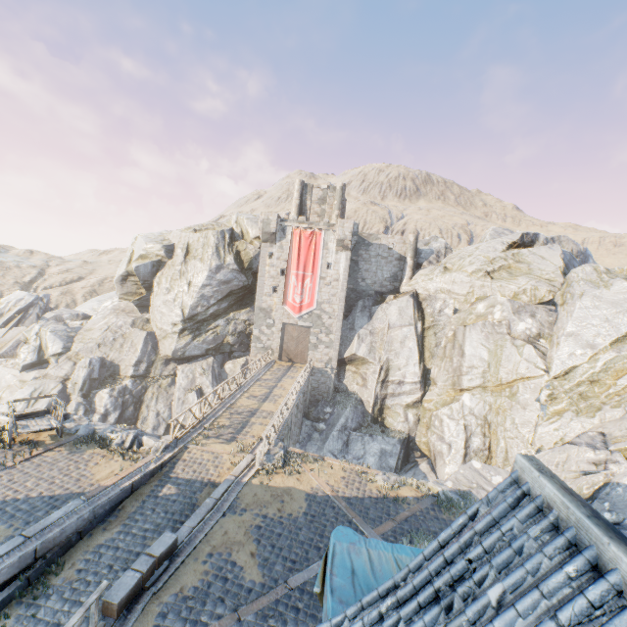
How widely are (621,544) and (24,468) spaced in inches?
648

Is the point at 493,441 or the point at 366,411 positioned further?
the point at 366,411

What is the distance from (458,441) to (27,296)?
49.0 metres

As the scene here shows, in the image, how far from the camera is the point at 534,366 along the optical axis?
2014 centimetres

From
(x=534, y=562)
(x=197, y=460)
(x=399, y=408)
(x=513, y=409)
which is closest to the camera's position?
(x=534, y=562)

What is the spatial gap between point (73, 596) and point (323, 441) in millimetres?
20696

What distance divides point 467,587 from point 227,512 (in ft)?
33.5

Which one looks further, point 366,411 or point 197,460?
point 366,411

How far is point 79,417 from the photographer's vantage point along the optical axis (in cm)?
1531

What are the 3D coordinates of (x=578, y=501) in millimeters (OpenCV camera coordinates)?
(1993, 1411, 2357)

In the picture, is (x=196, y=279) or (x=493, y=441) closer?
(x=493, y=441)

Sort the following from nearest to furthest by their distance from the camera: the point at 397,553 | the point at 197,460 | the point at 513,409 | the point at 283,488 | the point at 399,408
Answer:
the point at 397,553 < the point at 283,488 < the point at 197,460 < the point at 513,409 < the point at 399,408

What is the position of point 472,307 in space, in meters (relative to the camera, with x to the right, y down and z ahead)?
(13.66, -0.55, 26.91)

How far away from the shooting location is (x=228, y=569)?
336 inches

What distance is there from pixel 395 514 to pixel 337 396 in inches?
781

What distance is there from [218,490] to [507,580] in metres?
11.3

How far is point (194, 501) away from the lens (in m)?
11.6

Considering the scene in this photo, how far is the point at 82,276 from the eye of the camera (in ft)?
192

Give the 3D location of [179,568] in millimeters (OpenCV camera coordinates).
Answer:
(-3586, 6843, 8406)

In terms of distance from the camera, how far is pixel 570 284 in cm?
2262

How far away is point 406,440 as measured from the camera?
25703mm

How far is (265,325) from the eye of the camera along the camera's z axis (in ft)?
106

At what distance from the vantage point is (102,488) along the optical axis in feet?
35.6
